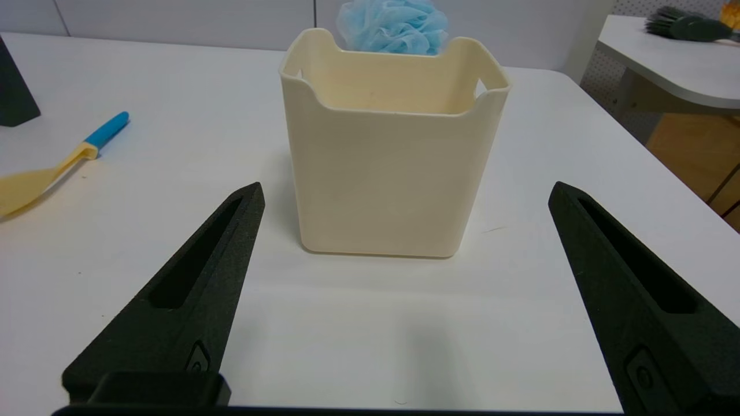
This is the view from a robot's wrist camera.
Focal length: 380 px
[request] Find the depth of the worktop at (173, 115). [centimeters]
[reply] 41.1 cm
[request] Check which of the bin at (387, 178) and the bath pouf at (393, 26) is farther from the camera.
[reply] the bath pouf
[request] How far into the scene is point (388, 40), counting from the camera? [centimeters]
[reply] 45.7 cm
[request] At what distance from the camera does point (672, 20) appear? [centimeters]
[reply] 83.2 cm
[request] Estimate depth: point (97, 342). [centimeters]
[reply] 6.4 cm
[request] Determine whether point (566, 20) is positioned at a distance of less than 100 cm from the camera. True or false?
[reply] true
